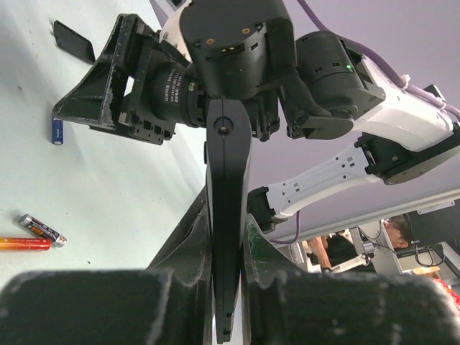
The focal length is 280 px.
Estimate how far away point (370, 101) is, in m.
0.244
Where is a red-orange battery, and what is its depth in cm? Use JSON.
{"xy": [8, 244], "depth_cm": 21.6}
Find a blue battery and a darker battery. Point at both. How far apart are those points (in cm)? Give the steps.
Blue battery: pixel (58, 123), depth: about 30.0 cm
Darker battery: pixel (27, 221), depth: about 23.5 cm
Offset across the image: about 9.5 cm
Depth offset = 30.0 - 23.5 = 6.5 cm
Straight-line distance = sqrt(offset across the image^2 + depth offset^2) = sqrt(9.5^2 + 6.5^2) = 11.5 cm
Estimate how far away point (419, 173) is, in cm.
40.6
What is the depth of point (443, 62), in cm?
71.2
